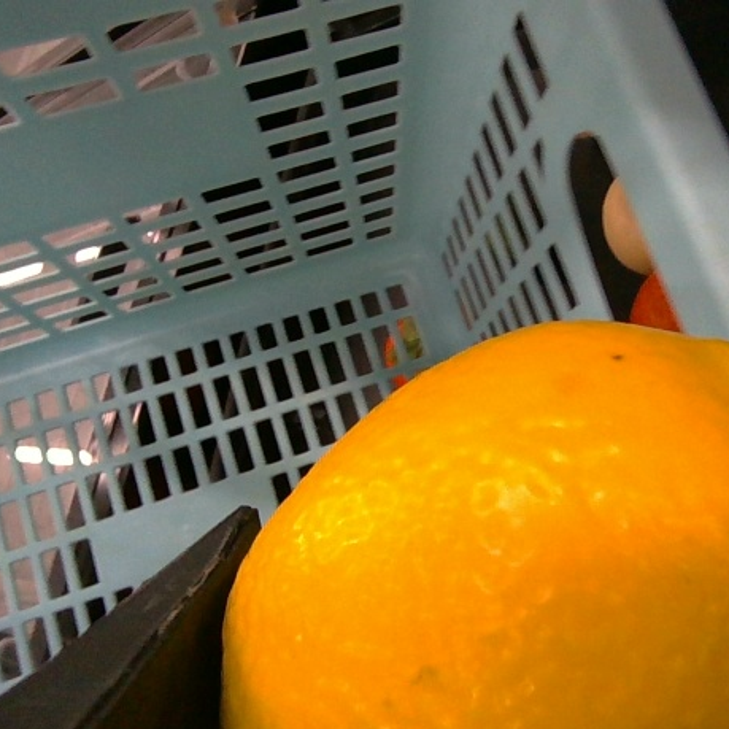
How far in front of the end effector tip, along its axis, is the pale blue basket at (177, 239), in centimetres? Approximately 17.0 centimetres.
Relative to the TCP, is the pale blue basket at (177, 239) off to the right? No
